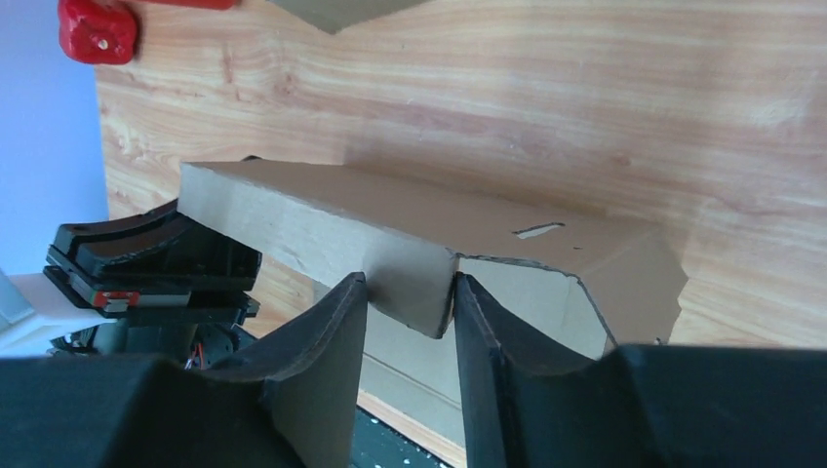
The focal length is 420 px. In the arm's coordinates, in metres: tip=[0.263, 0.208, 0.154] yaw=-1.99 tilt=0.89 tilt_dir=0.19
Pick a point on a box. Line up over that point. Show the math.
Box: at (581, 272)
Spot straight below the gripper: (392, 282)
Error right in the image ≈ 0.058 m
Error up in the image ≈ 0.007 m
Image right, in the arm's axes = (cos(yaw), sin(yaw)) = (cos(-1.99), sin(-1.99)) = (-0.407, -0.913)
Image up, in the arm's axes = (-sin(yaw), cos(yaw)) = (0.913, -0.407)
Move = error right × image right + error up × image up = 0.058 × (-0.407, -0.913) + 0.007 × (0.913, -0.407) = (-0.017, -0.056) m
Target = tip + move = (0.263, 0.208) + (-0.017, -0.056) = (0.246, 0.152) m
Length of the move = √((-0.017)² + (-0.056)²) = 0.059 m
Lined up already (within 0.02 m)? 0.059 ≥ 0.02, so no
